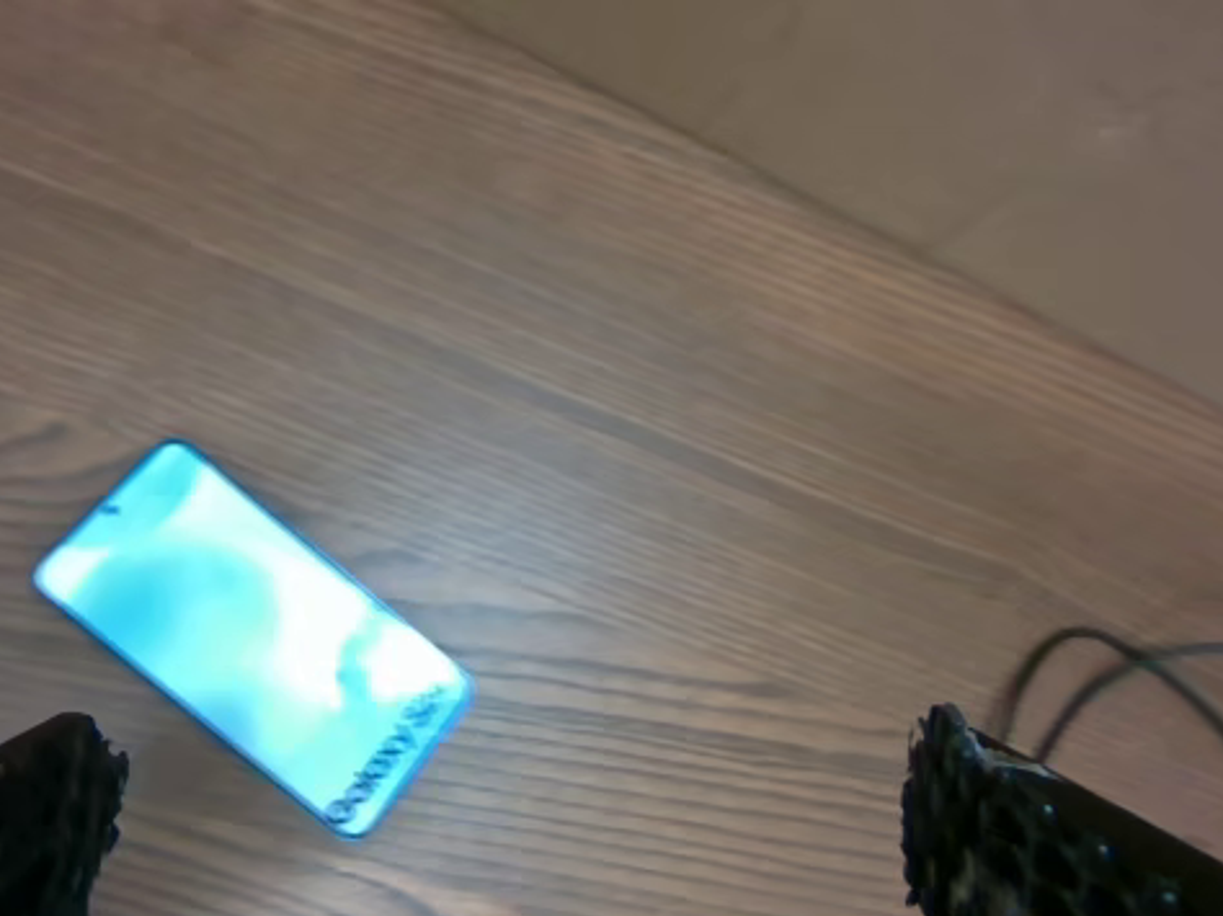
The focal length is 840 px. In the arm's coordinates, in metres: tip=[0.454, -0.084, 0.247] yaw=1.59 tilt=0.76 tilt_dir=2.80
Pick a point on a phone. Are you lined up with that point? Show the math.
Phone: pixel (179, 571)
Going straight down, the gripper lands at: (312, 696)
Offset right in the image ≈ -0.052 m
Offset up in the image ≈ 0.045 m
Image right, in the arm's axes = (cos(yaw), sin(yaw)) = (cos(1.59), sin(1.59)) = (-0.019, 1.000)
Image up, in the arm's axes = (-sin(yaw), cos(yaw)) = (-1.000, -0.019)
Move = offset right · image right + offset up · image up = -0.052 · (-0.019, 1.000) + 0.045 · (-1.000, -0.019) = (-0.044, -0.053) m
Goal = tip + move = (0.454, -0.084) + (-0.044, -0.053) = (0.410, -0.137) m
Distance to move = √((-0.044)² + (-0.053)²) = 0.069 m
Lined up (within 0.02 m)? 0.069 ≥ 0.02, so no
